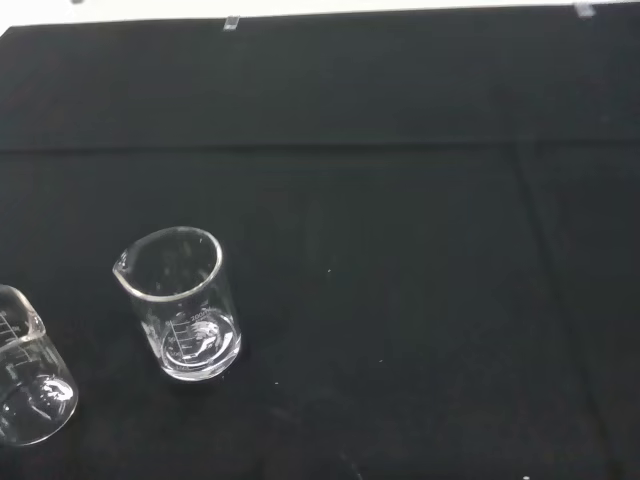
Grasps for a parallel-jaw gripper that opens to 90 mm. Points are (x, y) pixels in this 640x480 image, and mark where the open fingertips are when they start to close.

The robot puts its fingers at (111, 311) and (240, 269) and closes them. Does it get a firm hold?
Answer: Yes

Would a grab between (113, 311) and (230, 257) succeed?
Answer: Yes

